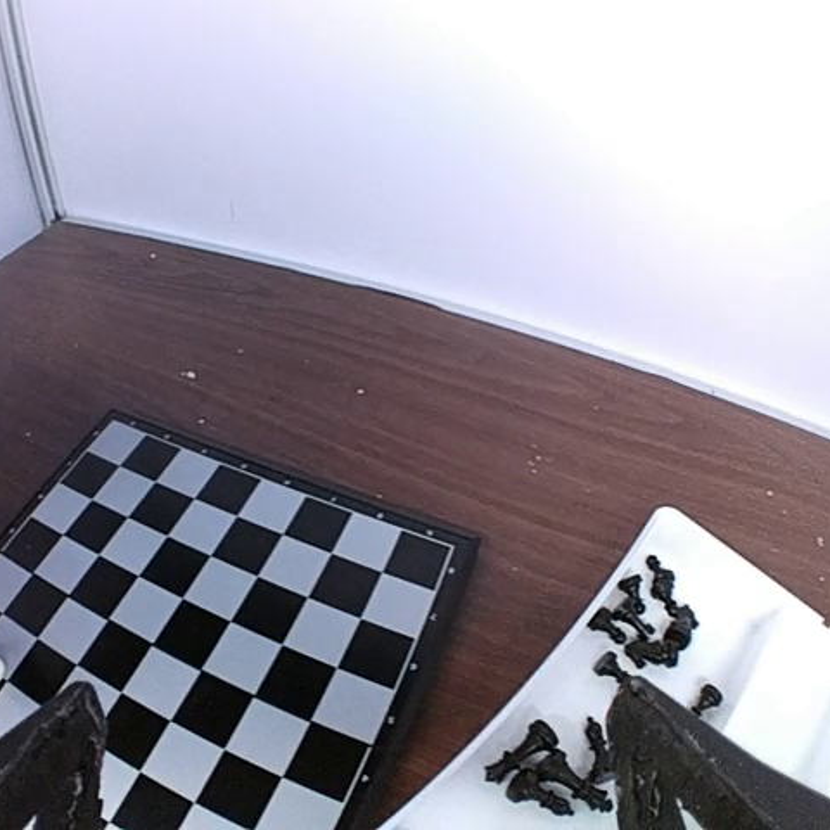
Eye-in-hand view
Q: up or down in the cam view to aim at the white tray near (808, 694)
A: Camera frame says down.
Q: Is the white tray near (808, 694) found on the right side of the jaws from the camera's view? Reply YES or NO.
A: YES
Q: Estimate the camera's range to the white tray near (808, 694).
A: Maybe 259 mm.
